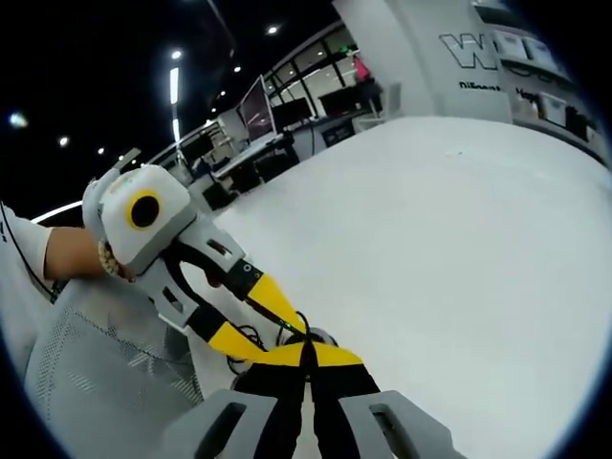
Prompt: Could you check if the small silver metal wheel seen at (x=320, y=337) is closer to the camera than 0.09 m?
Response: Nope

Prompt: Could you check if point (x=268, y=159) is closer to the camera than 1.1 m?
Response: Nope

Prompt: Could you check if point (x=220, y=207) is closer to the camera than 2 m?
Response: Nope

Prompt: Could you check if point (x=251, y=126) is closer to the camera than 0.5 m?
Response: Nope

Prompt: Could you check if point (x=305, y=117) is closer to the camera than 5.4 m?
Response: Yep

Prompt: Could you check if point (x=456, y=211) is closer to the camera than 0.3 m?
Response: Yep

